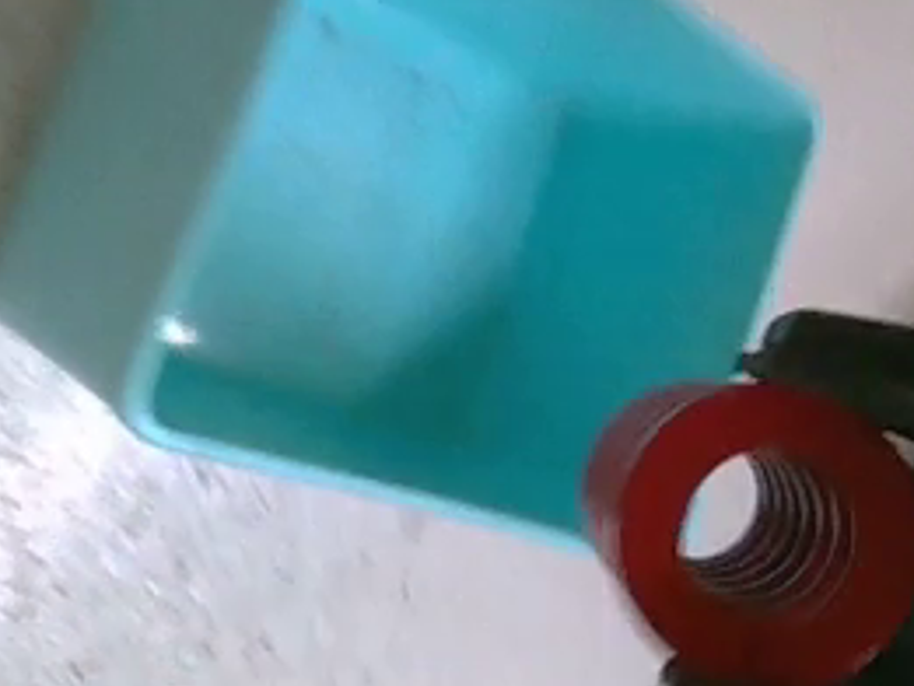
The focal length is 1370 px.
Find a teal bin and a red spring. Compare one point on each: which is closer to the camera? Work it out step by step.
Teal bin: at (400, 183), depth: about 31.3 cm
Red spring: at (789, 610), depth: about 11.6 cm
Compare the depths: 11.6 < 31.3
Closer: red spring
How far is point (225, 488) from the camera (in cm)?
29.4
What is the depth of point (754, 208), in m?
0.30
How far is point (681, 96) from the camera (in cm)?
30.8
